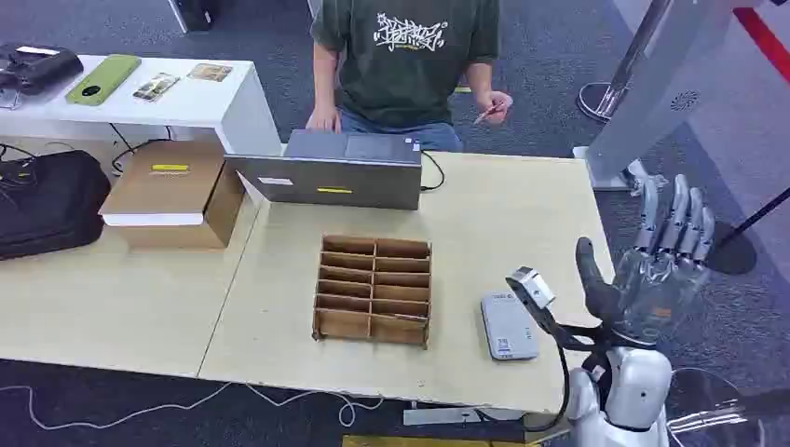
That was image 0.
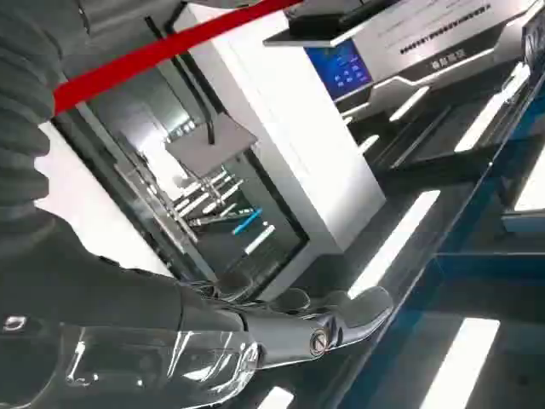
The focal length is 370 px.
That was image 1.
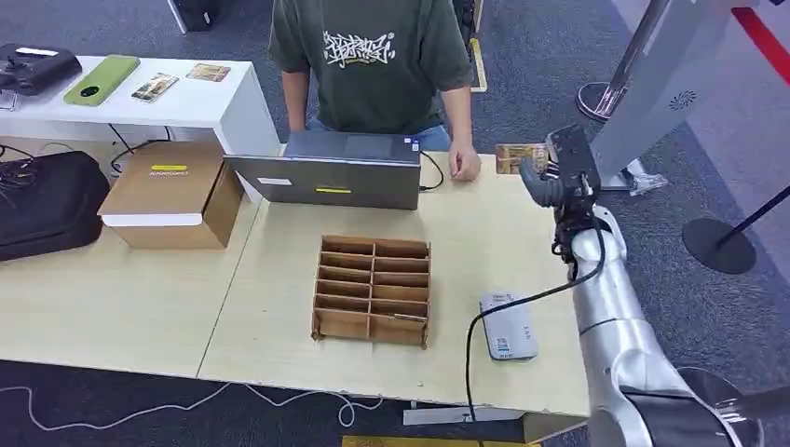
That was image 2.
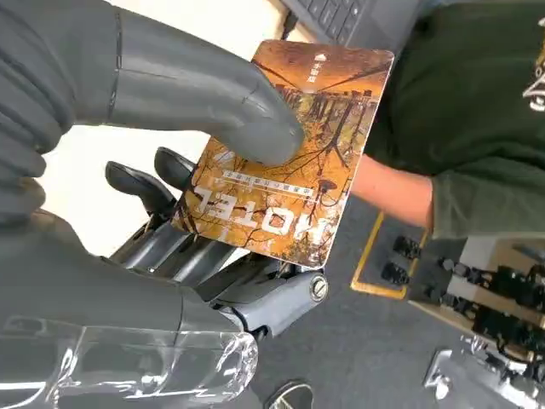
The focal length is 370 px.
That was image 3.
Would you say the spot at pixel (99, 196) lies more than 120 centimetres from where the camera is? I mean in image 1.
yes
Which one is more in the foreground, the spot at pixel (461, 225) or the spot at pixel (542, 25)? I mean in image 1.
the spot at pixel (461, 225)
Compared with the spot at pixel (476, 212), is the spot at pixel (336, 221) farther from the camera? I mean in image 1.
yes
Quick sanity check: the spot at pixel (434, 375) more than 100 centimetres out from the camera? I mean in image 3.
yes
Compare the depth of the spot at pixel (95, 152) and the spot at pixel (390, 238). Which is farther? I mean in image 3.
the spot at pixel (390, 238)
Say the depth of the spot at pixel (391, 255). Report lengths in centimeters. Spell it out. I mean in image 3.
two hundred four centimetres
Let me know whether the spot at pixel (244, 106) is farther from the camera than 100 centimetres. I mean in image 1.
yes
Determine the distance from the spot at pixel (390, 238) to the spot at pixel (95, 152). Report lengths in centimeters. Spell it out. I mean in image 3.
one hundred eighty-six centimetres
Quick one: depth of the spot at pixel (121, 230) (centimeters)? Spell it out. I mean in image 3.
thirty-five centimetres
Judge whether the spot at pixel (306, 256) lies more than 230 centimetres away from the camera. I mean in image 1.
yes
